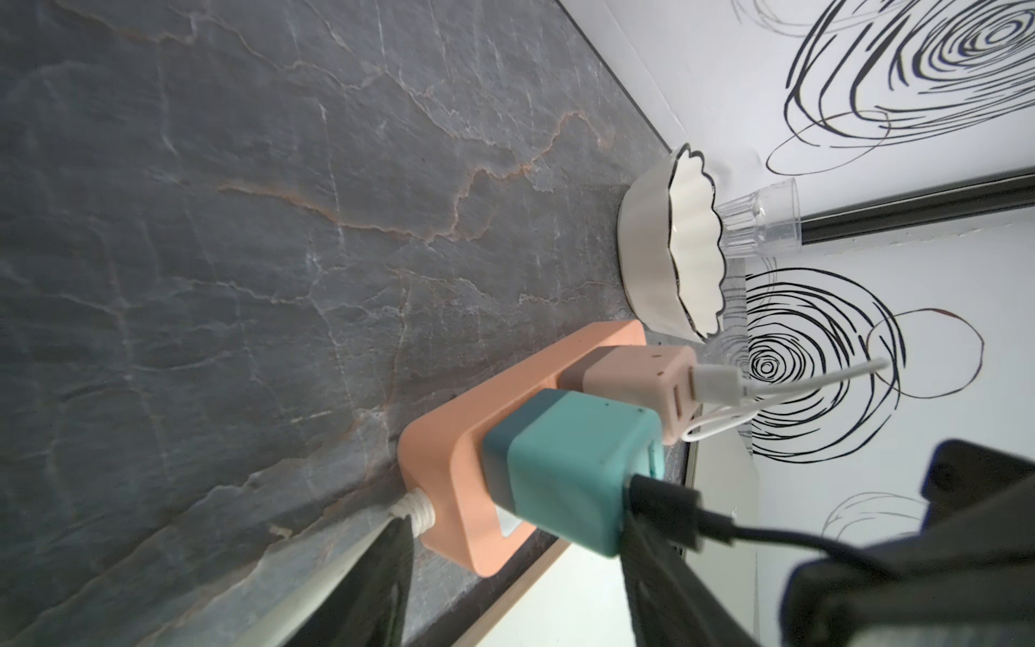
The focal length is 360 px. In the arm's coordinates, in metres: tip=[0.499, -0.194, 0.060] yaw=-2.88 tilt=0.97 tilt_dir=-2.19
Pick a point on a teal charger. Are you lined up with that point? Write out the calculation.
Teal charger: pixel (562, 454)
Where the gripper would land if lowered vertically: (445, 503)
Gap right in the image ≈ 0.011 m
Gap up in the image ≈ 0.018 m
Image right, in the arm's axes = (cos(yaw), sin(yaw)) = (cos(-2.88), sin(-2.88)) = (-0.966, -0.259)
Image up, in the arm's axes = (-sin(yaw), cos(yaw)) = (0.259, -0.966)
Move = gap right * image right + gap up * image up = 0.011 * (-0.966, -0.259) + 0.018 * (0.259, -0.966) = (-0.006, -0.020) m
Goal = tip + move = (0.499, -0.194) + (-0.006, -0.020) = (0.493, -0.214) m
Distance to move = sqrt((-0.006)^2 + (-0.020)^2) = 0.021 m
Lined up (within 0.02 m)? 0.021 >= 0.02, so no
